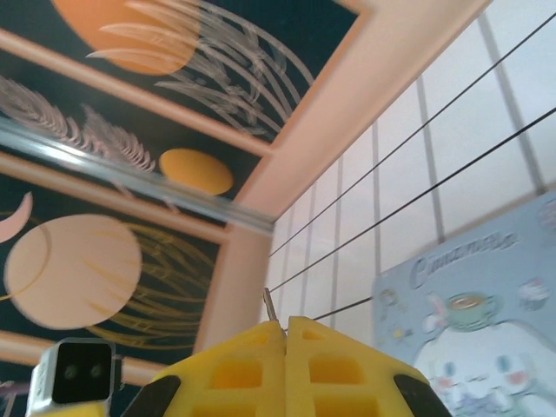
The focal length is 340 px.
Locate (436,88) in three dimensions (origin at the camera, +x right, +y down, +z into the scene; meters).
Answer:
(0.204, -0.160, 0.438)

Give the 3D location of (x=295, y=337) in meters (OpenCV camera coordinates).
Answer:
(0.004, 0.029, 0.078)

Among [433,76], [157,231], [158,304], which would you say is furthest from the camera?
[157,231]

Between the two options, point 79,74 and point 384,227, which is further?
point 79,74

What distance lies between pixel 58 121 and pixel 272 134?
471 millimetres

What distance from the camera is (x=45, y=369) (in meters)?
0.229

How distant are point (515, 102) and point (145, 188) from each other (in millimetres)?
771

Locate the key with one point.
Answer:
(269, 306)

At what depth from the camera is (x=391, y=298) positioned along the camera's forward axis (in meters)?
0.272

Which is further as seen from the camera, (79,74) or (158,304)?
(158,304)

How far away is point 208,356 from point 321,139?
63.4 centimetres

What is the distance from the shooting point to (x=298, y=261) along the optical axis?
66.4 centimetres

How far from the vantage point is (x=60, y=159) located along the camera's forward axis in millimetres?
803

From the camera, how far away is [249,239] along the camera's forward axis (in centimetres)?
92.5

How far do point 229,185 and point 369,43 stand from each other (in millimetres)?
471

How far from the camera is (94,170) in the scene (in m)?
0.825

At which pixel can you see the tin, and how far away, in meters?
(486, 321), 0.192 meters

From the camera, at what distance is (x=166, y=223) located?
0.850 meters

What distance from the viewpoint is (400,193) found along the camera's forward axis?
1.422 feet
